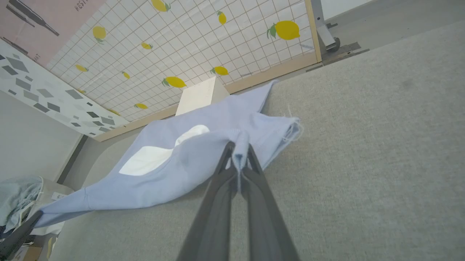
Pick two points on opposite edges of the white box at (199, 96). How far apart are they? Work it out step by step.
True span ≈ 23.0 cm
Endpoints: (178, 105), (223, 86)
Span in the image = sqrt((223 - 178)^2 + (105 - 86)^2) = 49 px
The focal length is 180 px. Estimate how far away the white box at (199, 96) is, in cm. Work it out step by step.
Depth = focal length * true span / span in the image = 180 * 23.0 / 49 = 84.5 cm
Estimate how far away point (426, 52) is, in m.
0.212
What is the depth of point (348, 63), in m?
0.264
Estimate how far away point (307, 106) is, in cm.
25.1
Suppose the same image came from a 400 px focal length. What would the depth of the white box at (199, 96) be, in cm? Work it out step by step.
Depth = focal length * true span / span in the image = 400 * 23.0 / 49 = 187.8 cm
